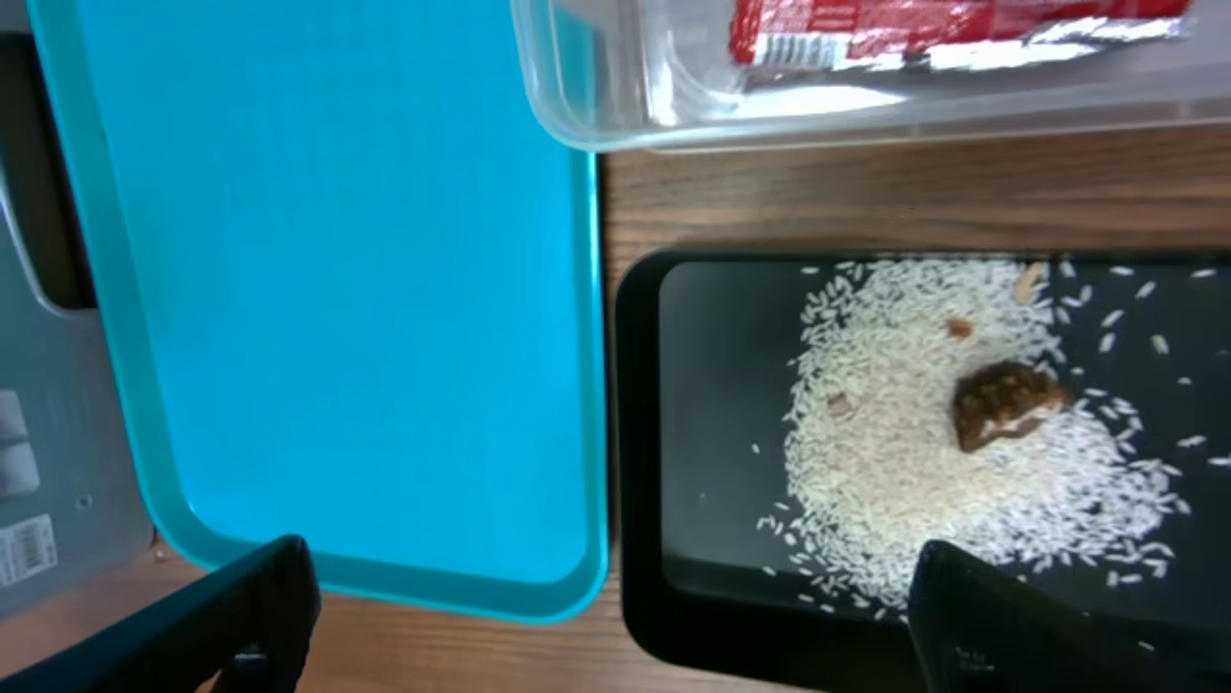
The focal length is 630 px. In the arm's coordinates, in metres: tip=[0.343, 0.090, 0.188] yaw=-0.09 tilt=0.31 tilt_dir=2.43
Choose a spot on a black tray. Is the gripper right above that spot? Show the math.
Black tray: at (706, 305)
Going straight down, the gripper lands at: (722, 319)
Error right in the image: about -0.007 m
Error up in the image: about 0.006 m
Image right, in the arm's axes = (cos(yaw), sin(yaw)) = (cos(-0.09), sin(-0.09)) = (0.996, -0.090)
Image up, in the arm's axes = (-sin(yaw), cos(yaw)) = (0.090, 0.996)
Move = error right * image right + error up * image up = -0.007 * (0.996, -0.090) + 0.006 * (0.090, 0.996) = (-0.006, 0.007) m
Goal = tip + move = (0.343, 0.090) + (-0.006, 0.007) = (0.337, 0.097) m
Length of the move = sqrt((-0.006)^2 + 0.007^2) = 0.009 m
Lined up (within 0.02 m)? 0.009 < 0.02, so yes
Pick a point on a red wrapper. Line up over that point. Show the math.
Red wrapper: at (818, 35)
Going straight down, the gripper lands at: (722, 319)
Error right in the image: about 0.031 m
Error up in the image: about 0.109 m
Image right, in the arm's axes = (cos(yaw), sin(yaw)) = (cos(-0.09), sin(-0.09)) = (0.996, -0.090)
Image up, in the arm's axes = (-sin(yaw), cos(yaw)) = (0.090, 0.996)
Move = error right * image right + error up * image up = 0.031 * (0.996, -0.090) + 0.109 * (0.090, 0.996) = (0.041, 0.106) m
Goal = tip + move = (0.343, 0.090) + (0.041, 0.106) = (0.384, 0.196) m
Length of the move = sqrt(0.041^2 + 0.106^2) = 0.114 m
Already lined up (within 0.02 m)? 0.114 >= 0.02, so no
